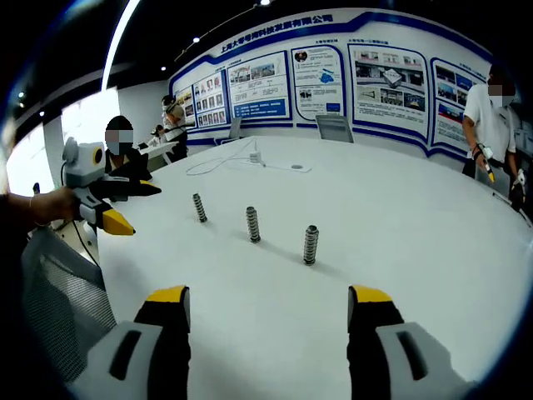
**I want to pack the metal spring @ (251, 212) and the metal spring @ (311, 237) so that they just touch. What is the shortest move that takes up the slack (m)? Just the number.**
0.077

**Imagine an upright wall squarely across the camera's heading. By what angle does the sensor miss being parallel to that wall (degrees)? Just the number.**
28

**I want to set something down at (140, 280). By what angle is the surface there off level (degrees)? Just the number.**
0

